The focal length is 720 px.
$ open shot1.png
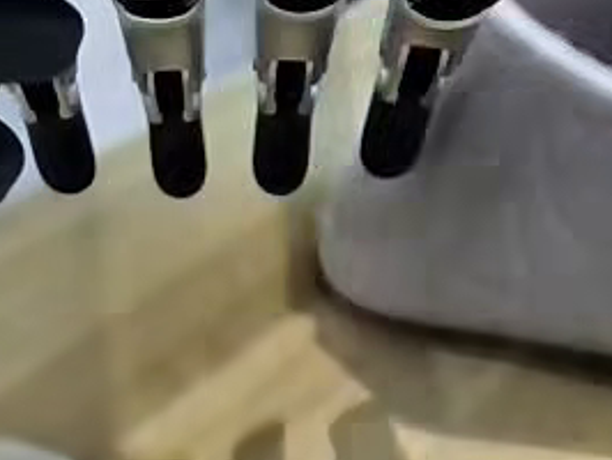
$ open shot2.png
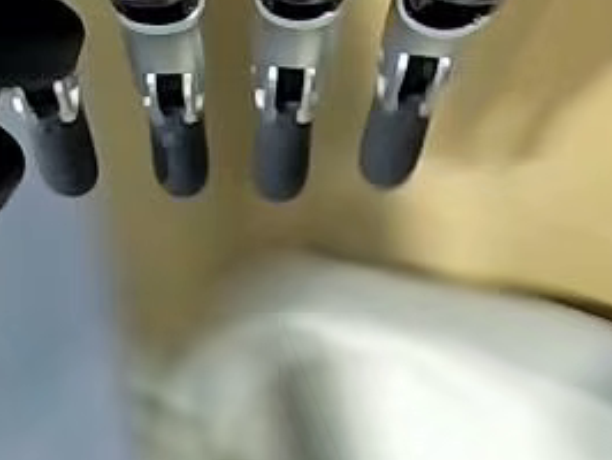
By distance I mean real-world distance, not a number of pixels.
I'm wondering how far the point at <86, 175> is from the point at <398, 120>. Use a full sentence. The Euclidean distance from the point at <398, 120> to the point at <86, 175> measures 2.9 inches.
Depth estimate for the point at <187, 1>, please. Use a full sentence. The point at <187, 1> is at a depth of 5.5 inches.
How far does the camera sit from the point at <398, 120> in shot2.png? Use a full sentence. The camera sees the point at <398, 120> in shot2.png at a depth of 6.3 inches.
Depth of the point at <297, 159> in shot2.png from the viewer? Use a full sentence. The camera's distance to the point at <297, 159> in shot2.png comes out to 7.1 inches.
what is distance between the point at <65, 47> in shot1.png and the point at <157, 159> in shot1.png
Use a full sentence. The 3D distance between the point at <65, 47> in shot1.png and the point at <157, 159> in shot1.png comes to 3.6 inches.
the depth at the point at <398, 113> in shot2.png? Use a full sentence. The point at <398, 113> in shot2.png appears at a camera distance of 6.2 inches.
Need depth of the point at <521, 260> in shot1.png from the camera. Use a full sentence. The depth of the point at <521, 260> in shot1.png is 7.7 inches.
